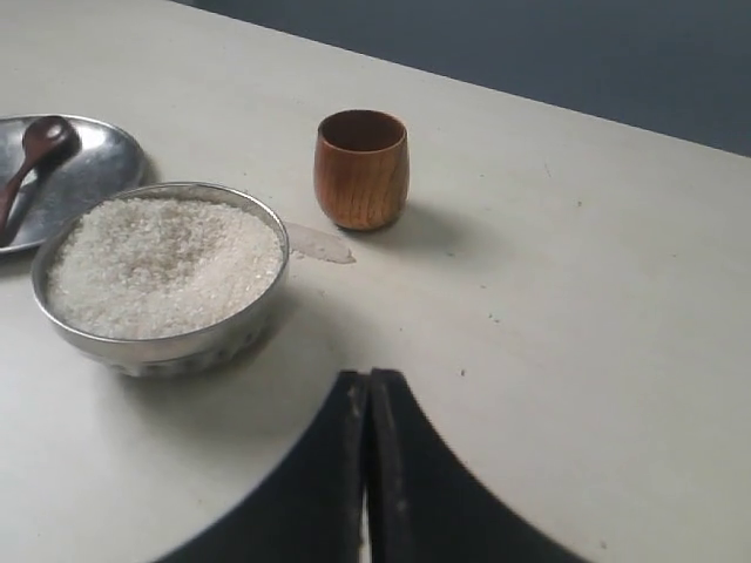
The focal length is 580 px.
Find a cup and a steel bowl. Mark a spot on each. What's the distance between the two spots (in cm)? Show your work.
Cup: at (360, 182), depth ≈ 41.5 cm
Steel bowl: at (196, 351), depth ≈ 30.2 cm
Offset in the image plane ≈ 13.2 cm
Depth offset = 41.5 − 30.2 = 11.3 cm
Straight-line distance = √(offset in the image plane² + depth offset²) = √(13.2² + 11.3²) = 17.4 cm
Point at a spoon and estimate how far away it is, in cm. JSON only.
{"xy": [48, 134], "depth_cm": 51.9}
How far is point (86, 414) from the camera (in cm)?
32.7
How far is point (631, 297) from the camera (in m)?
0.425
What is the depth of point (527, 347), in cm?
38.3
